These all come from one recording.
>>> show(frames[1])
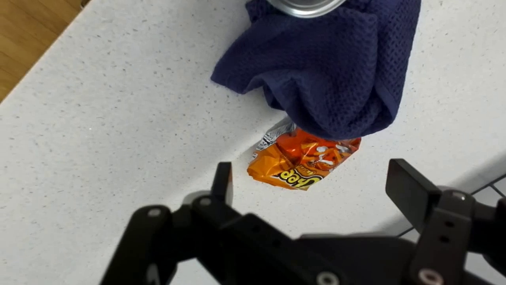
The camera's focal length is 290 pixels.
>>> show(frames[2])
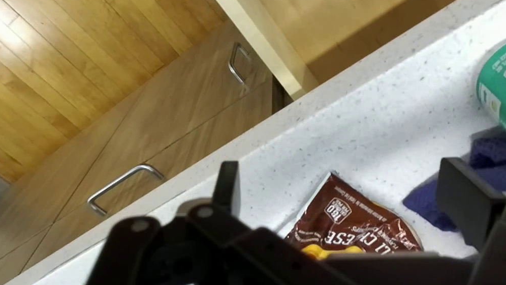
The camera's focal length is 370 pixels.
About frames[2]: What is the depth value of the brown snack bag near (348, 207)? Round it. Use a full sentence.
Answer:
Looking through the camera, the brown snack bag near (348, 207) is about 28 centimetres away.
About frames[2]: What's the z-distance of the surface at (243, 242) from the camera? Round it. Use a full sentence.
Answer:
The camera is separated from the surface at (243, 242) by 9 centimetres.
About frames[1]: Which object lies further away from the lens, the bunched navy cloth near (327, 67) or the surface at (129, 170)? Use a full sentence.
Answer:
Checking the bunched navy cloth near (327, 67) against the surface at (129, 170), the farther from the camera turns out to be the surface at (129, 170).
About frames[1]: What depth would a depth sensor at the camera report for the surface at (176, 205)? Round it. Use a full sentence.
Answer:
In camera coordinates, the surface at (176, 205) has a depth of 36 centimetres.
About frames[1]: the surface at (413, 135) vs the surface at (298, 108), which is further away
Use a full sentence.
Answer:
Of the surface at (413, 135) and the surface at (298, 108), the more remote from the camera is the surface at (413, 135).
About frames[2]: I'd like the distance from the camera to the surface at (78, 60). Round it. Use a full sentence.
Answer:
The z-distance from the camera to the surface at (78, 60) is 116 centimetres.
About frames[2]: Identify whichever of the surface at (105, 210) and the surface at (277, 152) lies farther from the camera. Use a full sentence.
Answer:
Of the surface at (105, 210) and the surface at (277, 152), the one farther from the camera is the surface at (105, 210).
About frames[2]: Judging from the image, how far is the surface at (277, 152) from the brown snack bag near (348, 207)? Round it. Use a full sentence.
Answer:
Between the surface at (277, 152) and the brown snack bag near (348, 207), the distance is 7 centimetres.
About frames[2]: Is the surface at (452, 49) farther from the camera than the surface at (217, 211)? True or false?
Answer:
true
